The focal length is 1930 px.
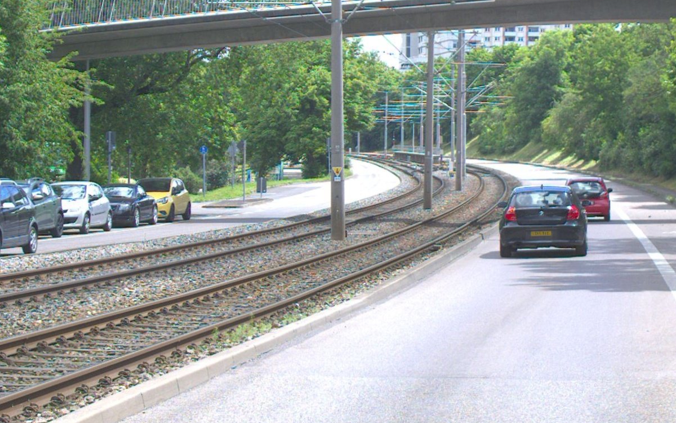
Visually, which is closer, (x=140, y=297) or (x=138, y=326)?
(x=138, y=326)

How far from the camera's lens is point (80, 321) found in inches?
878

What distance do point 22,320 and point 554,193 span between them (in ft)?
58.4

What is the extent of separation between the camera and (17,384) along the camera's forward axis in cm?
1566

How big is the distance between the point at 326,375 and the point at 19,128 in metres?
43.9

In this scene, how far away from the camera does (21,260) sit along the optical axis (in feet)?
109

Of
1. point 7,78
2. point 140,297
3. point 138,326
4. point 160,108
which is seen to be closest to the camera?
point 138,326

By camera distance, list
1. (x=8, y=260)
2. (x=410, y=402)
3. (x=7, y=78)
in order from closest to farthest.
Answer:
(x=410, y=402)
(x=8, y=260)
(x=7, y=78)

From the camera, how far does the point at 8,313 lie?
22.8 meters

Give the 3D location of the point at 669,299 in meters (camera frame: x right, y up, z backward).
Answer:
(4.30, -1.13, -25.18)

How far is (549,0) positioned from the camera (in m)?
63.7

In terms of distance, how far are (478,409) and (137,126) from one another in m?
63.1

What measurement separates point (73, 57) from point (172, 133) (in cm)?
754

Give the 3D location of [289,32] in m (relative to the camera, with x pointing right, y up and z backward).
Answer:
(-1.69, 6.18, -67.04)

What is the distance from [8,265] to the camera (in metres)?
31.7

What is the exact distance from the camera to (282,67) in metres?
78.6

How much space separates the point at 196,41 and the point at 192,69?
723 cm

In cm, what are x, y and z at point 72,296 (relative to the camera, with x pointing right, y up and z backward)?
(-364, -116, -2634)

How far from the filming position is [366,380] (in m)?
14.8

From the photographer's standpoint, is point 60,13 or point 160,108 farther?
point 160,108

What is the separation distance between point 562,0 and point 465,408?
52.0 meters

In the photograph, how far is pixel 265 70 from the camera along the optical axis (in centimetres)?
7986

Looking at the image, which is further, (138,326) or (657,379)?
(138,326)
